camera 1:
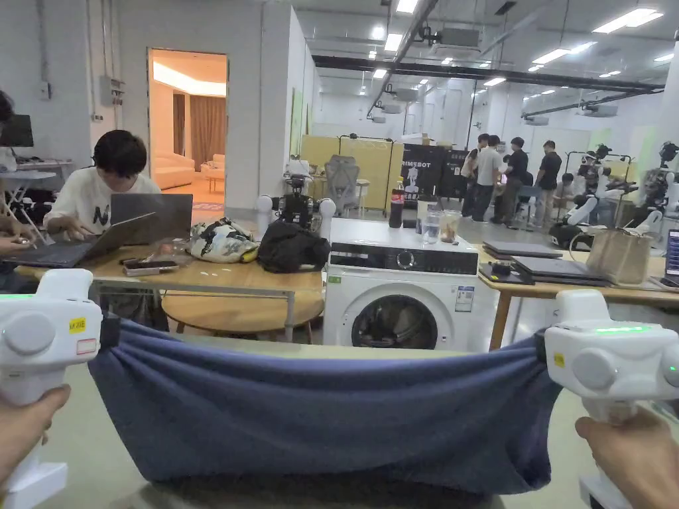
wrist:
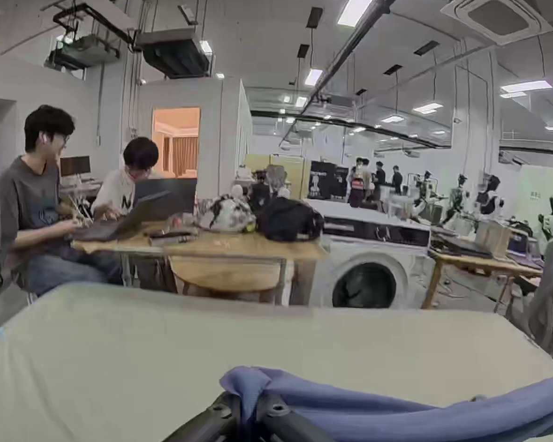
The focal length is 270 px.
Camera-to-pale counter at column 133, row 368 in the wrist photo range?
About 47 cm.
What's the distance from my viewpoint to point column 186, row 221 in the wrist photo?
It's about 115 cm away.
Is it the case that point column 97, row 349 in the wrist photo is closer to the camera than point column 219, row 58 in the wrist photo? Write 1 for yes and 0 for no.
1
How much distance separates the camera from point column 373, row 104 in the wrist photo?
Somewhere near 784 cm.
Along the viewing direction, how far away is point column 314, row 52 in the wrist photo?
The depth is 703 cm.
